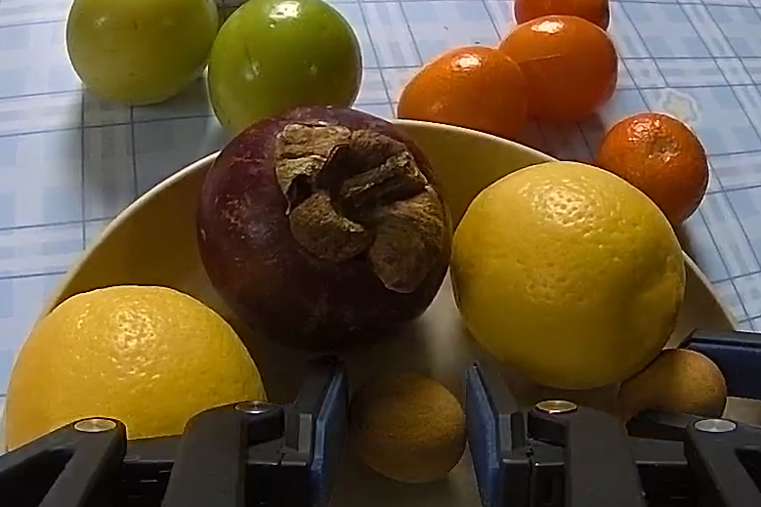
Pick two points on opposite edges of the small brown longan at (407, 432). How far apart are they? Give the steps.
Real size: about 2.3 cm
Edges: (407, 374), (407, 484)
Size in pixels = 484 - 374 = 110 px
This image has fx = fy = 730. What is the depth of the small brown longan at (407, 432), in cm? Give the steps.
Depth = focal length * real size / size in pixels = 730 * 2.3 / 110 = 15.3 cm
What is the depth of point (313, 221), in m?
0.147
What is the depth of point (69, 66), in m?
0.226
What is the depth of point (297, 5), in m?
0.201
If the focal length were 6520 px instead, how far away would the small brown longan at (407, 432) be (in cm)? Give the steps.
Depth = focal length * real size / size in pixels = 6520 * 2.3 / 110 = 136.3 cm
